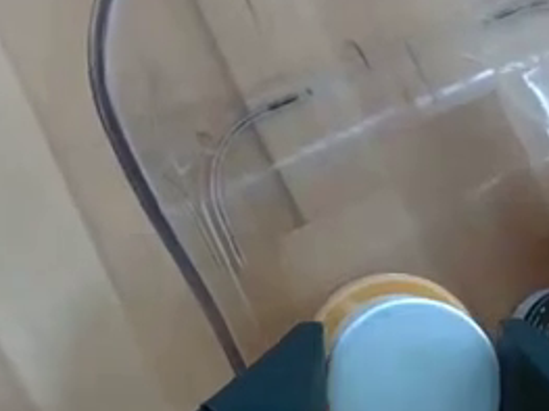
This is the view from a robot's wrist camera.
pixel (312, 376) or pixel (278, 17) in front = pixel (312, 376)
camera-to-pixel (497, 86) distance = 210 mm
pixel (289, 94) camera depth = 204 mm
depth of pixel (92, 80) = 201 mm
pixel (232, 82) depth value = 204 mm
